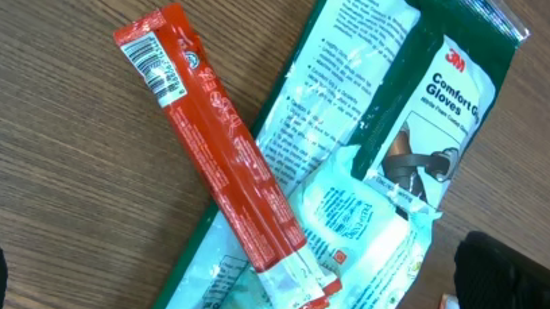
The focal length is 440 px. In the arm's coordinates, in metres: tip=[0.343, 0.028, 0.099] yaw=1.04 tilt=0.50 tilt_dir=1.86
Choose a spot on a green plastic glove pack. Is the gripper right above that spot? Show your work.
Green plastic glove pack: at (376, 108)
Where the gripper would land: (143, 153)
Offset right in the picture ≈ 0.120 m
Offset up in the picture ≈ 0.019 m
Picture right, in the arm's axes = (cos(yaw), sin(yaw)) = (cos(1.04), sin(1.04)) = (0.506, 0.862)
Picture up, in the arm's axes = (-sin(yaw), cos(yaw)) = (-0.862, 0.506)
Move = offset right * picture right + offset up * picture up = 0.120 * (0.506, 0.862) + 0.019 * (-0.862, 0.506) = (0.044, 0.113) m
Goal = tip + move = (0.343, 0.028) + (0.044, 0.113) = (0.387, 0.141) m
Length of the move = sqrt(0.044^2 + 0.113^2) = 0.121 m
Lined up (within 0.02 m)? 0.121 >= 0.02, so no
